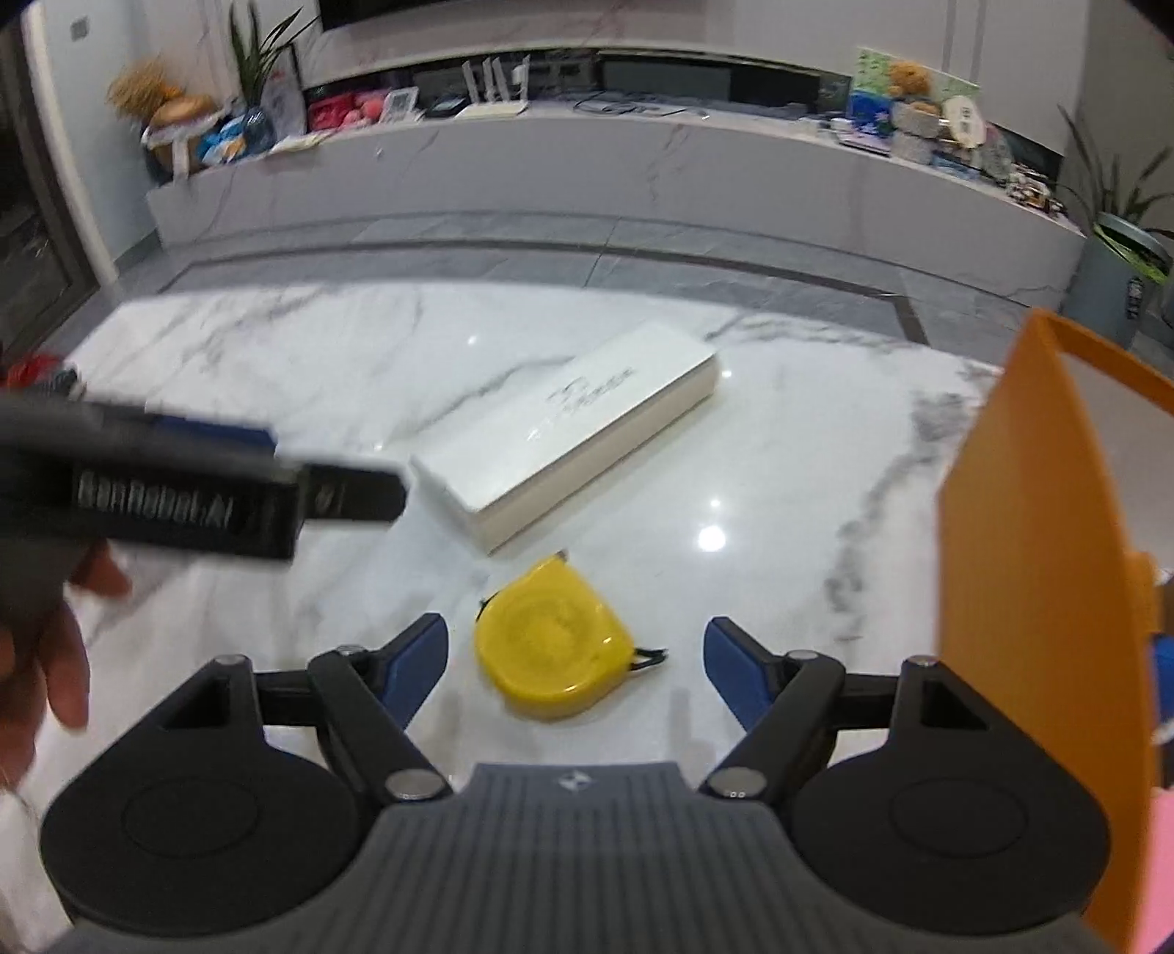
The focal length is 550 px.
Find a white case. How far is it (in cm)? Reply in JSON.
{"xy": [532, 452], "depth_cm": 23.0}
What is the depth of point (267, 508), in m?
0.105
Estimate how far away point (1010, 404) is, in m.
0.170
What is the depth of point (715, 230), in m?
1.322
